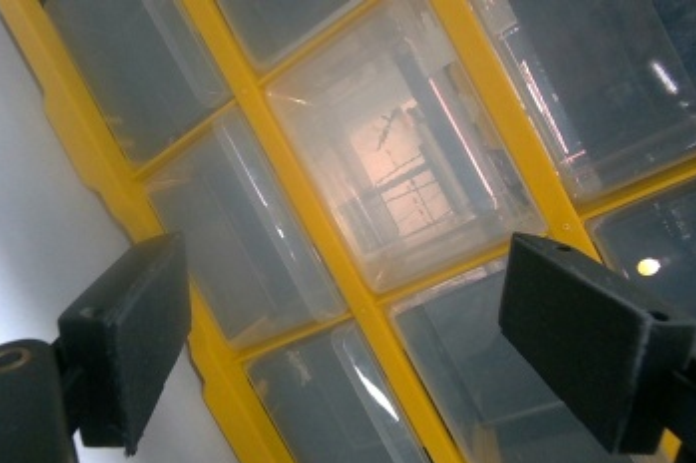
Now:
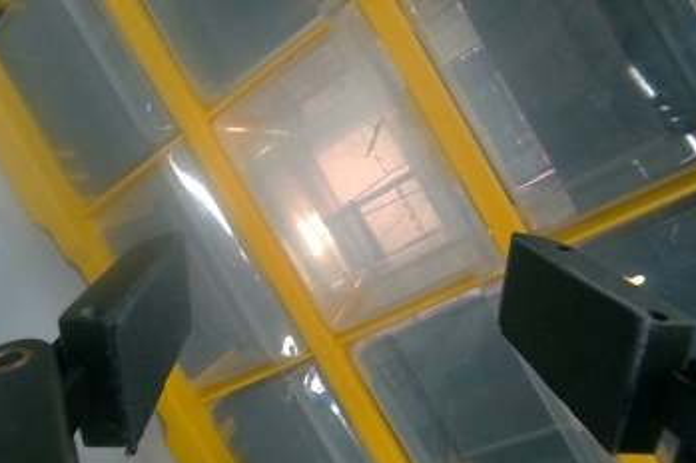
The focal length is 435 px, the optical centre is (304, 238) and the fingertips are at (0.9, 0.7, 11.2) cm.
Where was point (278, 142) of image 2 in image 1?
[320, 114]
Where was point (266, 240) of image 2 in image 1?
[313, 206]
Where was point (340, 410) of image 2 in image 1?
[378, 371]
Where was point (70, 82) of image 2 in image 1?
[124, 49]
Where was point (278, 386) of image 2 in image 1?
[317, 345]
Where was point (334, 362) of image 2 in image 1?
[372, 322]
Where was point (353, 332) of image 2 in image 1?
[392, 294]
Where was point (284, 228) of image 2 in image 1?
[328, 196]
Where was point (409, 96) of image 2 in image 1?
[456, 68]
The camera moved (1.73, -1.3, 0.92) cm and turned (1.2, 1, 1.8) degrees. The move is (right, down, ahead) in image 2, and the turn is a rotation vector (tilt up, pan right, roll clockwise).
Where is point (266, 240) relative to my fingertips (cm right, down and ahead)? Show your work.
Same point in image 1: (313, 206)
Lens distortion: small
Corrected for the turn = (313, 206) rotated by (-1.2, -1, -1.8) degrees = (305, 215)
Shift in x = 305 - 266 = 39 px
Pixels from centre = 305 - 304 = 1 px
Depth = (focal length · move right - pixels from centre · move ahead) / shift = (435 · 1.73 - 1 · 0.92) / 39 = (752.55 - 0.92) / 39 = 751.63 / 39 = 19.3 cm
Right of the camera = (x - centre x) · depth / focal length = (266 - 304) · 19.3 / 435 = -1.7 cm
Down from the camera = (y - centre y) · depth / focal length = (240 - 238) · 19.3 / 435 = 0.1 cm
Offset = (right, down, depth) - fingertips = (-1.7, 0.1, 19.3) - (0.9, 0.7, 11.2) = (-2.6, -0.6, 8.1) cm
Between the fingers? no
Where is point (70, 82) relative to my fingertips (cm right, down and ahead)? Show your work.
Same point in image 1: (124, 49)
Lens distortion: small
Corrected for the turn = (124, 49) rotated by (-1.2, -1, -1.8) degrees = (111, 64)
Shift in x = 111 - 70 = 41 px
Pixels from centre = 111 - 304 = -193 px
Depth = (focal length · move right - pixels from centre · move ahead) / shift = (435 · 1.73 - (-193) · 0.92) / 41 = (752.55 - (-177.56)) / 41 = 930.11 / 41 = 22.7 cm
Right of the camera = (x - centre x) · depth / focal length = (70 - 304) · 22.7 / 435 = -12.2 cm
Down from the camera = (y - centre y) · depth / focal length = (82 - 238) · 22.7 / 435 = -8.1 cm
Offset = (right, down, depth) - fingertips = (-12.2, -8.1, 22.7) - (0.9, 0.7, 11.2) = (-13.1, -8.8, 11.5) cm
Between the fingers? no
